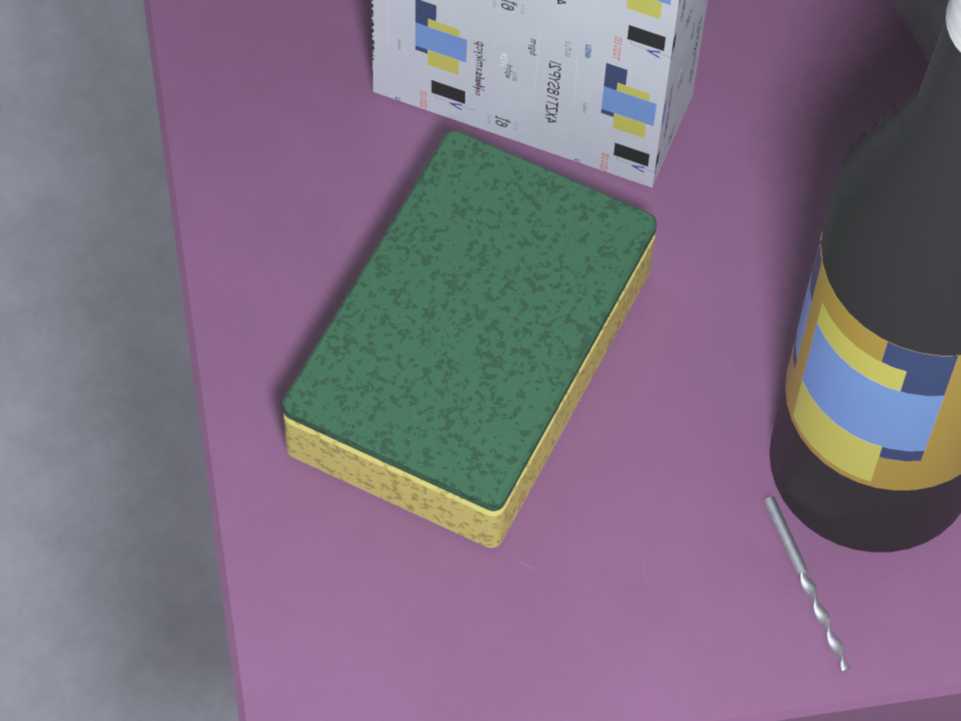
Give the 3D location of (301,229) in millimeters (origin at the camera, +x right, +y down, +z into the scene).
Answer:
(-54, -40, 838)

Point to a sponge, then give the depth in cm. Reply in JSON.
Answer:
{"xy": [469, 337], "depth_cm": 78.6}

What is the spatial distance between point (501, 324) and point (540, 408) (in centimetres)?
2.9

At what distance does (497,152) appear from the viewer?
817 millimetres

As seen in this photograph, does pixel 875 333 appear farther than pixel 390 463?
No

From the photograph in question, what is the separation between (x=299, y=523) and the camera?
79.0cm

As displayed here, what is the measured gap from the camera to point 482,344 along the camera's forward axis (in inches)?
30.89

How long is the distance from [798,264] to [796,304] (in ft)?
0.046

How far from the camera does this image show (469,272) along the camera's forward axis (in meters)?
0.796

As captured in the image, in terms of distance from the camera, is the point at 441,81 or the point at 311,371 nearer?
the point at 311,371

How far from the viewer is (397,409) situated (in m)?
0.774

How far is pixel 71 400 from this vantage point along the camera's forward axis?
61.38 inches

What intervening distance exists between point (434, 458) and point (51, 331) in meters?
0.848

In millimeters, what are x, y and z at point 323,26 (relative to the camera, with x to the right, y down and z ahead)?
(-50, -106, 875)

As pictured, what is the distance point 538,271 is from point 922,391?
0.137 meters

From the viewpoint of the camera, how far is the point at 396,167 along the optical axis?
33.44 inches

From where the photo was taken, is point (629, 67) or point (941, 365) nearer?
point (941, 365)

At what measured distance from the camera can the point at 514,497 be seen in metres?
0.775
